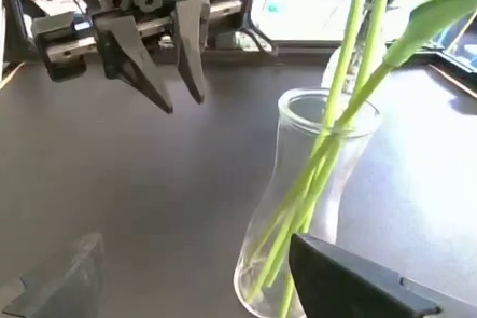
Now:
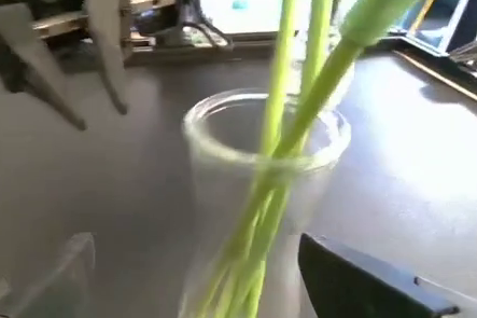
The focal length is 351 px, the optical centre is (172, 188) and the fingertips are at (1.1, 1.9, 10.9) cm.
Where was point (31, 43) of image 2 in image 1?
[137, 44]
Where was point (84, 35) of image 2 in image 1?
[165, 35]
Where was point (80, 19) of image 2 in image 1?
[166, 24]
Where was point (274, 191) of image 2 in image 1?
[329, 151]
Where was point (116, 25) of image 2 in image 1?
[197, 31]
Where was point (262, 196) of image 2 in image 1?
[319, 156]
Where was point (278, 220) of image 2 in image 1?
[328, 174]
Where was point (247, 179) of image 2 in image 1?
[312, 141]
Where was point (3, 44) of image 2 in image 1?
[115, 44]
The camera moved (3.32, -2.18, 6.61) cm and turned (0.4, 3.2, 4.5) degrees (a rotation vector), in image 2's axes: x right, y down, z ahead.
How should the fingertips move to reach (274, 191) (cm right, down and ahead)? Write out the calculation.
In image 1: (329, 151)
Lens distortion: small
Corrected for the turn = (329, 151) rotated by (-0.4, -3.2, -4.5) degrees = (303, 143)
Shift in y = 143 - 191 = -48 px
Pixels from centre = 143 - 188 = -45 px
Depth = (focal length * move down - pixels from centre * move ahead) / shift = (351 * (-2.18) - (-45) * 6.61) / (-48) = (-765.18 - (-297.45)) / (-48) = -467.73 / (-48) = 9.7 cm
Right of the camera = (x - centre x) * depth / focal length = (274 - 172) * 9.7 / 351 = 2.8 cm
Down from the camera = (y - centre y) * depth / focal length = (191 - 188) * 9.7 / 351 = 0.1 cm
From the fingertips = (right, down, depth) - fingertips = (2.8, 0.1, 9.7) - (1.1, 1.9, 10.9) = (1.7, -1.8, -1.2) cm
Would closing now pinch that exact spot? no
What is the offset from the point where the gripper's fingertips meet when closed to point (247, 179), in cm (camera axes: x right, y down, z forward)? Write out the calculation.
In image 1: (312, 141)
Lens distortion: small
Corrected for the turn = (312, 141) rotated by (-0.4, -3.2, -4.5) degrees = (286, 135)
Shift in y = 135 - 179 = -44 px
Pixels from centre = 135 - 188 = -53 px
Depth = (focal length * move down - pixels from centre * move ahead) / shift = (351 * (-2.18) - (-53) * 6.61) / (-44) = (-765.18 - (-350.33)) / (-44) = -414.85 / (-44) = 9.4 cm
Right of the camera = (x - centre x) * depth / focal length = (247 - 172) * 9.4 / 351 = 2.0 cm
Down from the camera = (y - centre y) * depth / focal length = (179 - 188) * 9.4 / 351 = -0.2 cm
From the fingertips = (right, down, depth) - fingertips = (2.0, -0.2, 9.4) - (1.1, 1.9, 10.9) = (0.9, -2.1, -1.5) cm
Would closing now pinch that exact spot? no
